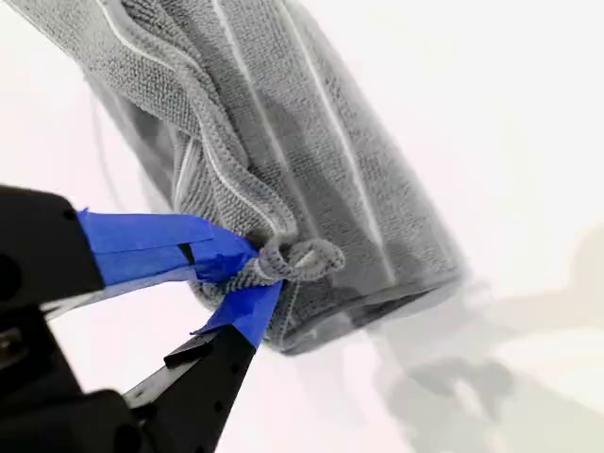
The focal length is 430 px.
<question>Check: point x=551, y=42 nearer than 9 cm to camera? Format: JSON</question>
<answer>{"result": false}</answer>
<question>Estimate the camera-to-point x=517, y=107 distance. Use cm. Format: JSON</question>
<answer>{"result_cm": 17}</answer>
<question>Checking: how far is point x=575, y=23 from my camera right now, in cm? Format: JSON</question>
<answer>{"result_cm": 15}</answer>
